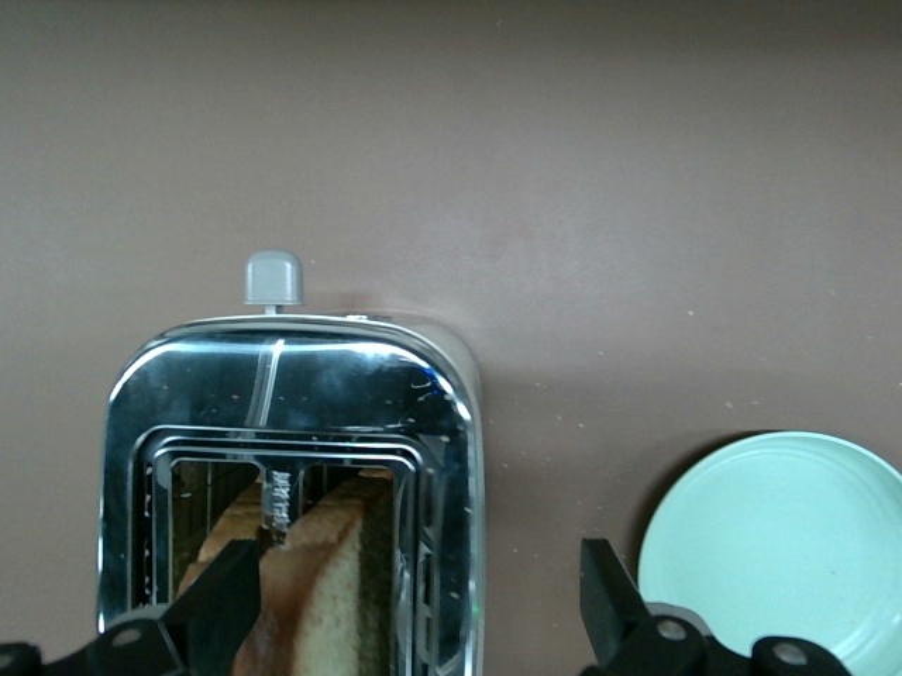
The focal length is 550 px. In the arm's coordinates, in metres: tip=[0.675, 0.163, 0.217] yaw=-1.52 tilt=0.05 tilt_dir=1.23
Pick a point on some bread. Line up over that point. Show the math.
Bread: at (330, 578)
Going straight down, the gripper lands at: (435, 494)
Offset right in the picture ≈ -0.036 m
Offset up in the picture ≈ -0.023 m
Picture right, in the arm's axes = (cos(yaw), sin(yaw)) = (cos(-1.52), sin(-1.52)) = (0.051, -0.999)
Picture up, in the arm's axes = (-sin(yaw), cos(yaw)) = (0.999, 0.051)
Move = offset right × picture right + offset up × picture up = -0.036 × (0.051, -0.999) + (-0.023) × (0.999, 0.051) = (-0.025, 0.035) m
Target = tip + move = (0.675, 0.163) + (-0.025, 0.035) = (0.650, 0.198) m
Distance to move = √((-0.025)² + 0.035²) = 0.043 m
Lined up before moving (within 0.02 m)? 0.043 ≥ 0.02, so no
